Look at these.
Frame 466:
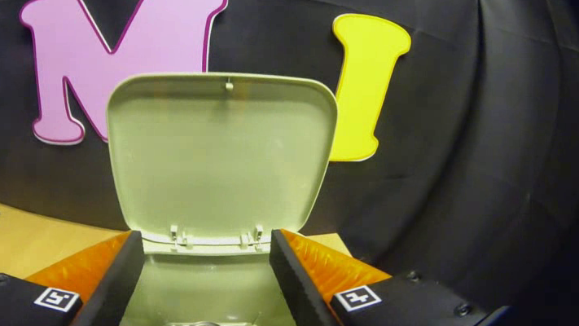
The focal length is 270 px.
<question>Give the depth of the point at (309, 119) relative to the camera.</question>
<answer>Estimated at 8.4 inches.</answer>
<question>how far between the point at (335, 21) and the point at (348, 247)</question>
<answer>Looks like 24.0 inches.</answer>
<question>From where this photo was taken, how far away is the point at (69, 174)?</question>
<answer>I'd estimate 15.2 inches.</answer>
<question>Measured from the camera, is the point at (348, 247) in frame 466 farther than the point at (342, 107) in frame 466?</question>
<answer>Yep.</answer>
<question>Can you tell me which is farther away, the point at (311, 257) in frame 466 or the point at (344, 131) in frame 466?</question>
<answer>The point at (344, 131) in frame 466 sits farther back.</answer>
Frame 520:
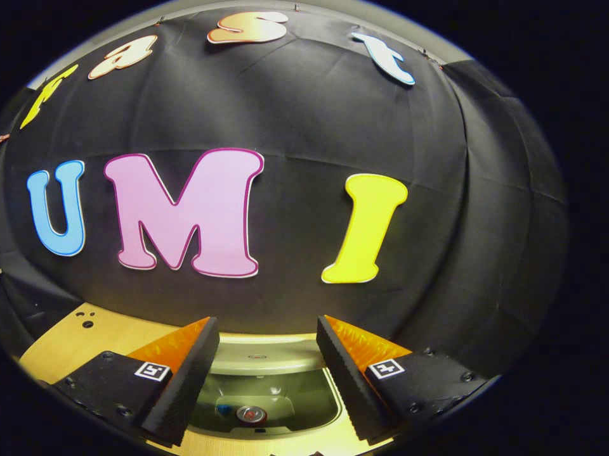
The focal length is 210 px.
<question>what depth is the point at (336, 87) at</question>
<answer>Around 12.9 inches.</answer>
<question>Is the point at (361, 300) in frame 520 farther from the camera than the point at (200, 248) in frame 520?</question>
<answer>Yep.</answer>
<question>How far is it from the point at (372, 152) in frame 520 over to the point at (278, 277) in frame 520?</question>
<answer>Straight line: 14.8 inches.</answer>
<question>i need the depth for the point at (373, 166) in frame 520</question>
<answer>Roughly 15.7 inches from the viewpoint.</answer>
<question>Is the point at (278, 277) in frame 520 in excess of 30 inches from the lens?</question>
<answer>Nope.</answer>
